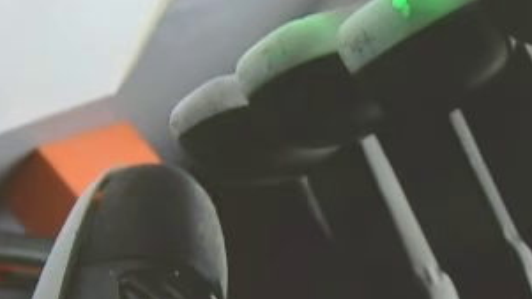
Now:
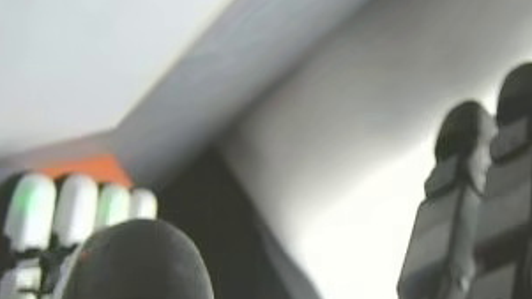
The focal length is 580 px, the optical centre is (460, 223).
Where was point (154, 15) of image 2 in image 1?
out of view
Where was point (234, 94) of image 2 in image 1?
[245, 48]
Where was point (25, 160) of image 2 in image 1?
[29, 134]
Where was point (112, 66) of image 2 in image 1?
[86, 27]
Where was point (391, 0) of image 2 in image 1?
out of view
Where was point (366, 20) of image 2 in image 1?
out of view
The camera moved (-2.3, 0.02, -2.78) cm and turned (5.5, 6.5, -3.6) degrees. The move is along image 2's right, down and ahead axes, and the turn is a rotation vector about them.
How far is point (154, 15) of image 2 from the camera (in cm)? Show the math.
In image 1: out of view, so can't triangulate
Estimated depth ≈ 23.4 cm
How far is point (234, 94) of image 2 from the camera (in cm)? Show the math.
In image 1: (245, 48)
Lens distortion: small
Corrected for the turn = (245, 48) rotated by (-5.5, -6.5, 3.6) degrees = (183, 85)
Parallax in x = 183 - 234 = -51 px
Pixels from centre = 183 - 460 = -277 px
Depth = (focal length · move right - pixels from centre · move ahead) / parallax = (580 · (-2.3) - (-277) · (-2.78)) / (-51) = (-1334 - 770.06) / (-51) = -2104.06 / (-51) = 41.3 cm
